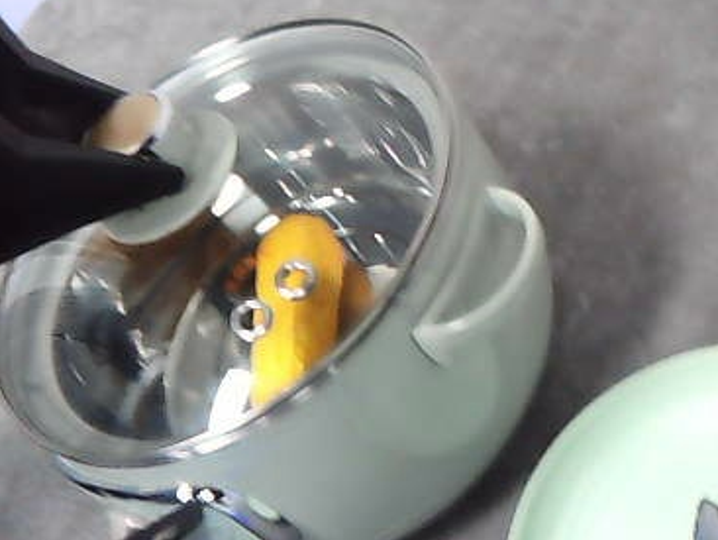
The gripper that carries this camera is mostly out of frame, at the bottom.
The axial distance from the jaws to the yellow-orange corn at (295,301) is 29 centimetres.
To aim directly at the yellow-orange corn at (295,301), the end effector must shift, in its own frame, down.
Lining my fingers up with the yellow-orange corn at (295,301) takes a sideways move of 8 centimetres left.
